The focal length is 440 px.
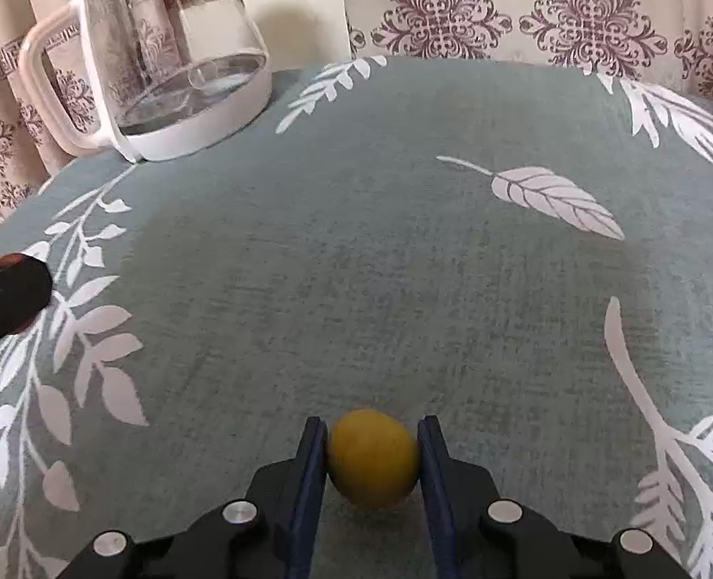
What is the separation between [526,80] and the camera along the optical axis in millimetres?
306

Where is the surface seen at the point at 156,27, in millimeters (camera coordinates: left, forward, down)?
(229, 395, -302)

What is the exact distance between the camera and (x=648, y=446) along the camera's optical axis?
113mm

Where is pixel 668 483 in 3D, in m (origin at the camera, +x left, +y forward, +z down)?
(-0.099, 0.102, 0.060)

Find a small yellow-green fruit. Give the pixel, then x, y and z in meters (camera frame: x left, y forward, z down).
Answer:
(374, 458), at (-0.004, 0.104, 0.042)

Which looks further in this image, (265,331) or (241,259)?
(241,259)

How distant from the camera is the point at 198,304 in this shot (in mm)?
194

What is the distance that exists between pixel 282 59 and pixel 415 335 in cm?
46.8

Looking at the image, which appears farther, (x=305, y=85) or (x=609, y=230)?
(x=305, y=85)

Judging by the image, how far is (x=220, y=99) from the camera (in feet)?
1.010

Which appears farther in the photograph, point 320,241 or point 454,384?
point 320,241

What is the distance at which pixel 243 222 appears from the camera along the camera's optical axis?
0.231 meters

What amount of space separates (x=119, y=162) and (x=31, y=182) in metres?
0.496

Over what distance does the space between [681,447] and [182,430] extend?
180 mm

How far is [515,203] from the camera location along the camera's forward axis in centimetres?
20.2

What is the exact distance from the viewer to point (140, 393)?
0.165m

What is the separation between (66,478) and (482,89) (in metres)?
0.356

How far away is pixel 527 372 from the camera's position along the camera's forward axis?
0.141 metres
